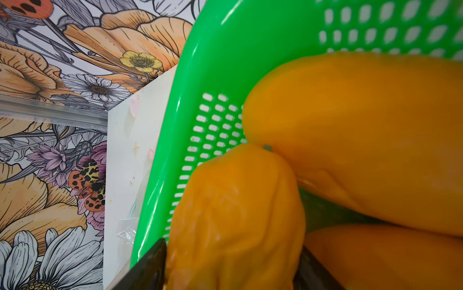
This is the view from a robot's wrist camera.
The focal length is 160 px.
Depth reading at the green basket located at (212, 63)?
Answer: Roughly 108 mm from the viewpoint.
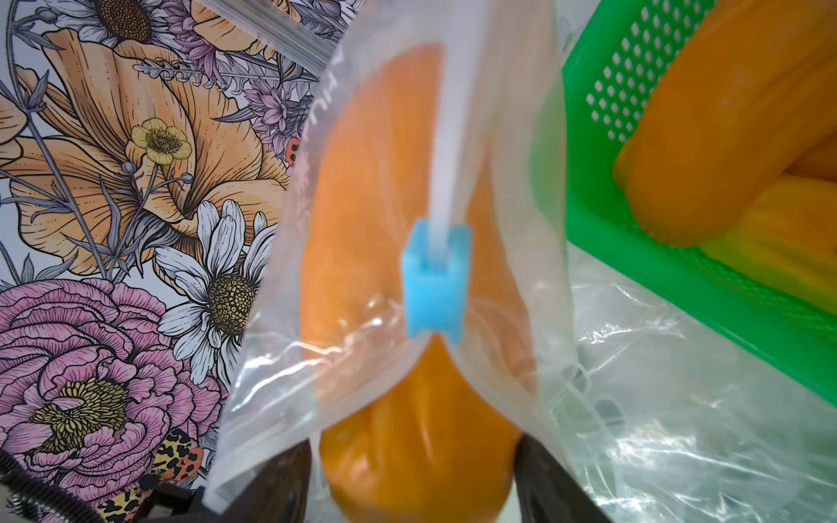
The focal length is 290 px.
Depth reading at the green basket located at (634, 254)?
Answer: Roughly 141 mm from the viewpoint.
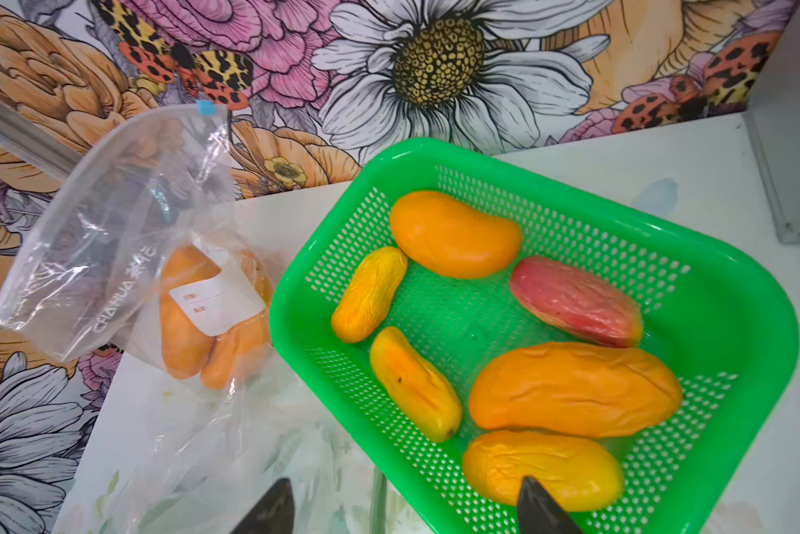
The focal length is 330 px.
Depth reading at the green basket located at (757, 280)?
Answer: Roughly 209 mm from the viewpoint.
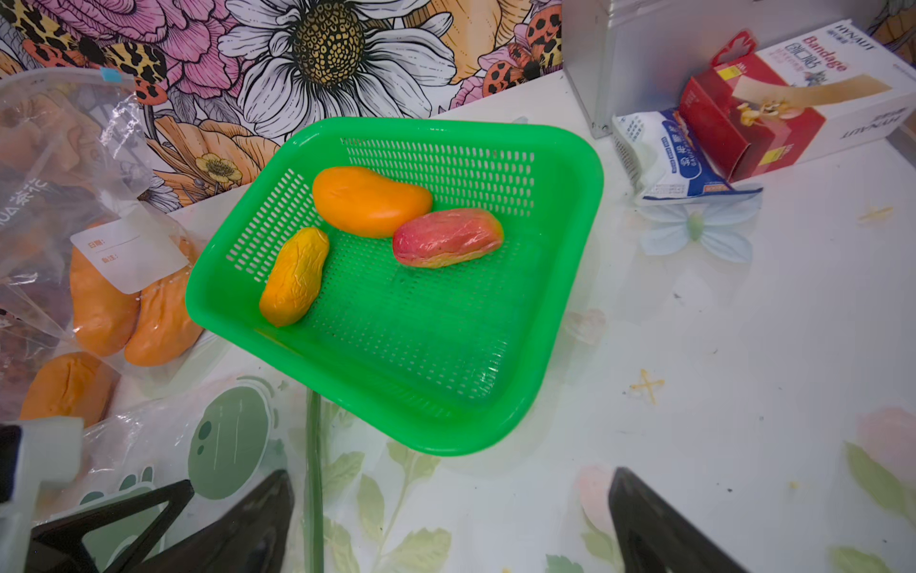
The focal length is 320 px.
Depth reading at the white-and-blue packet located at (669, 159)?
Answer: Roughly 300 mm from the viewpoint.
